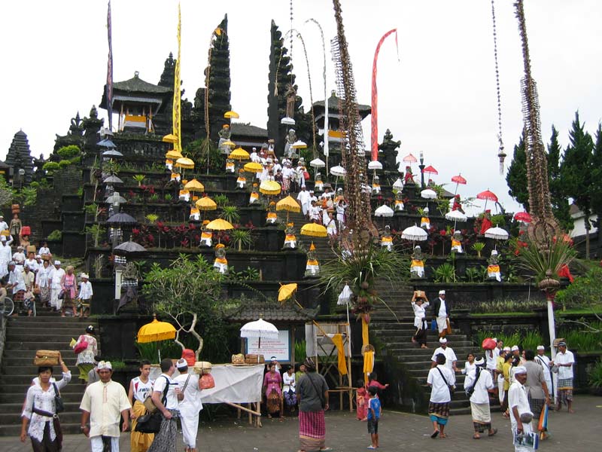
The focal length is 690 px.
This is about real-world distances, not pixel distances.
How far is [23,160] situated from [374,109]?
33.7 metres

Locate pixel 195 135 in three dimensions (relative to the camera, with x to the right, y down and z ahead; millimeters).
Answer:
(-6655, -5661, 43500)

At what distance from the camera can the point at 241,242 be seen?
26.1 m

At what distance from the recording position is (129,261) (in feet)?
67.2

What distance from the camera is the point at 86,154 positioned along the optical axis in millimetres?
34562

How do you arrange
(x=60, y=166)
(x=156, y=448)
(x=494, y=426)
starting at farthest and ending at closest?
(x=60, y=166), (x=494, y=426), (x=156, y=448)

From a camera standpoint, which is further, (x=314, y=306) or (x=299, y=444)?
(x=314, y=306)

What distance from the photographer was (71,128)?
49.3 m

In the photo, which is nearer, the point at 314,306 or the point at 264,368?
the point at 264,368

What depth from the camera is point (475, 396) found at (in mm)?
12633

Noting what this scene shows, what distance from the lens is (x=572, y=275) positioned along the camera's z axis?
29.4 m

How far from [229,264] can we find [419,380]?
30.6ft

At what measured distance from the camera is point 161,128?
47.0m

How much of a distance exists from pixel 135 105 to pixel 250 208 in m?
21.9

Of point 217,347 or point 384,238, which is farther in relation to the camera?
point 384,238

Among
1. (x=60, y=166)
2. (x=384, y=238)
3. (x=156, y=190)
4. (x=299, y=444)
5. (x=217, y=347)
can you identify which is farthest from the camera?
(x=60, y=166)

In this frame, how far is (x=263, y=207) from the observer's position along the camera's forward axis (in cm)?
2923

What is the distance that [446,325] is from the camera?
18.7m

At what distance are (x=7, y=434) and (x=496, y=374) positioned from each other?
10569 mm

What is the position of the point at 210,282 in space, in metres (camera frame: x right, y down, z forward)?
(-2.33, 1.44, 17.73)

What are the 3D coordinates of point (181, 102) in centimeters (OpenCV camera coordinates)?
(-797, -822, 4616)

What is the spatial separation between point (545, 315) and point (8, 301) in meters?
14.7

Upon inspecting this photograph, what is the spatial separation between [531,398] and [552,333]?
587 cm
